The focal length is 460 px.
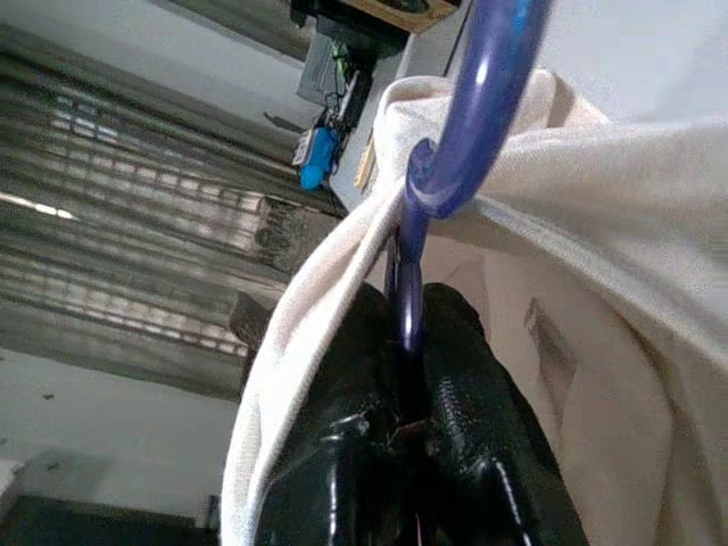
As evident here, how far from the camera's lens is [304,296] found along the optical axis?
84 mm

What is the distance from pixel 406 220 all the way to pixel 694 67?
23.2 cm

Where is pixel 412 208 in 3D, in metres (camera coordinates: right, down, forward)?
(0.008, -0.009, 0.073)

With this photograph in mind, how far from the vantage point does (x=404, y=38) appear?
0.902 metres

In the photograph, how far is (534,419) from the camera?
63 millimetres

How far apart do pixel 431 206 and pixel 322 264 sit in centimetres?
2.8

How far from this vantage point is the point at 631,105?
25.5cm

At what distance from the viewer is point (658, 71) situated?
0.805 feet

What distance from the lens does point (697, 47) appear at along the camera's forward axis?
227mm

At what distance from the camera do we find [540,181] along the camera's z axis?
0.274 ft

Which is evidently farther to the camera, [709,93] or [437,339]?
[709,93]

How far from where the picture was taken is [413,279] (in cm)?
8.0

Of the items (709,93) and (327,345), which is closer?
(327,345)

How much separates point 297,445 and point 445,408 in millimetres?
20

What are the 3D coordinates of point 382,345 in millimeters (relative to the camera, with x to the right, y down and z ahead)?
(3, 12, 72)

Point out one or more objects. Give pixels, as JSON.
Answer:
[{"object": "purple hanger", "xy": [485, 91]}]

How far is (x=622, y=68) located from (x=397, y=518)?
0.982ft

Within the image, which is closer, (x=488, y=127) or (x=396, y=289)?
(x=488, y=127)
